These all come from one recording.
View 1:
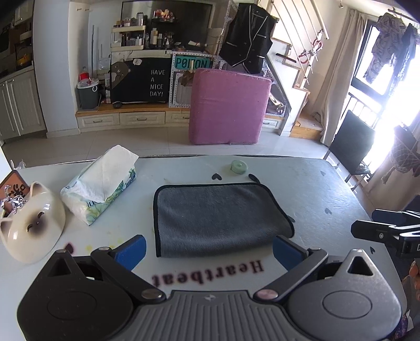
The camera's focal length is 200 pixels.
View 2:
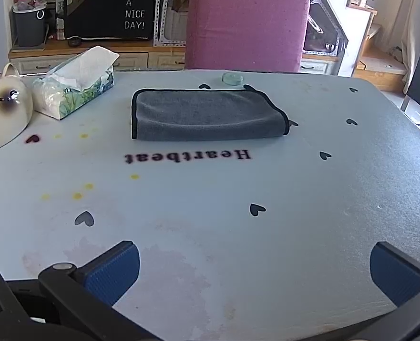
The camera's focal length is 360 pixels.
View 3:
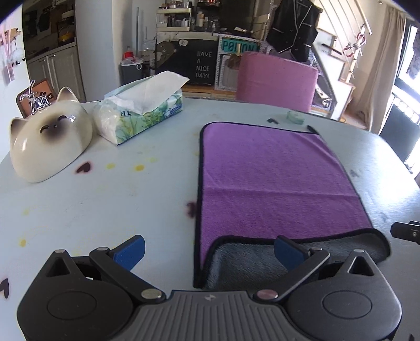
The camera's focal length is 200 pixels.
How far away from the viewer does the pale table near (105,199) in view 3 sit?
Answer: ~9 inches
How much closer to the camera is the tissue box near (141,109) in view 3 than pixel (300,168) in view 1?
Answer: 13 inches
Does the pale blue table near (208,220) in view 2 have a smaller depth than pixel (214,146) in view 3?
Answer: no
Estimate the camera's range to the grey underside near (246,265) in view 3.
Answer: ~7 inches
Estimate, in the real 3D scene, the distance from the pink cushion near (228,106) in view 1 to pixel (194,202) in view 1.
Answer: ~59 inches
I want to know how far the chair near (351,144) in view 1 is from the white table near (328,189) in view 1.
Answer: ~46 inches
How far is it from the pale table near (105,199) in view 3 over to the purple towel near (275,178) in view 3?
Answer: ~10 inches
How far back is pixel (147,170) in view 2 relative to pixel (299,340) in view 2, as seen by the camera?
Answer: ~8 inches
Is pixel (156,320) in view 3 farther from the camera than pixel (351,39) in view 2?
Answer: no
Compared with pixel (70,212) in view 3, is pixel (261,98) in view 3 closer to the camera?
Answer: no
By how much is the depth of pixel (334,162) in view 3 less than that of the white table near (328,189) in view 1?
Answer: 10 inches
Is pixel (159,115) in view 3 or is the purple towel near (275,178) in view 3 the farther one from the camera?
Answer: pixel (159,115) in view 3
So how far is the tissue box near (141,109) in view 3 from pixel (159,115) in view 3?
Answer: ~2 inches
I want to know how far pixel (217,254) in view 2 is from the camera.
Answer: ~18 inches
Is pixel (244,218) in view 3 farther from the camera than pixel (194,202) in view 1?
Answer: no
